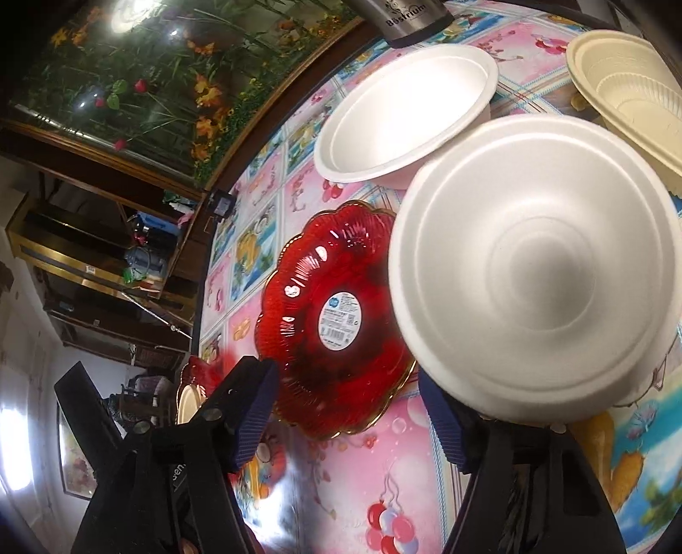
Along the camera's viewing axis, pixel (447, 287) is 11.6 centimeters out.
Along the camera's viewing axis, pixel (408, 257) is 11.5 centimeters out.
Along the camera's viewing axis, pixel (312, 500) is 15.8 centimeters out.
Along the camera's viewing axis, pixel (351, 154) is 18.8 centimeters out.
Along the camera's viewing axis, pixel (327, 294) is 20.8 centimeters out.
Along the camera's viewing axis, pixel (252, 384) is 8.8 centimeters out.
